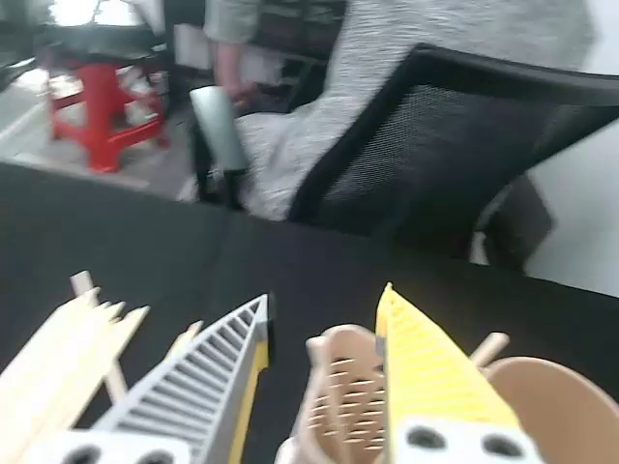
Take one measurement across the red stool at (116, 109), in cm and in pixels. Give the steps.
Actual size ≈ 39.4 cm
Edges: (55, 139), (153, 91)
Size in the image = √((153 - 55)² + (139 - 91)²) = 109 px
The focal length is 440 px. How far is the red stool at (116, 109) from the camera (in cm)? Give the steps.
Depth = focal length × actual size / size in the image = 440 × 39.4 / 109 = 159.0 cm
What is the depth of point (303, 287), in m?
0.44
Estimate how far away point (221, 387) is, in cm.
8.9
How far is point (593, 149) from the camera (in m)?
1.09
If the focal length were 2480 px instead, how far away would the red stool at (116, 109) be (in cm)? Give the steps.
Depth = focal length × actual size / size in the image = 2480 × 39.4 / 109 = 896.4 cm
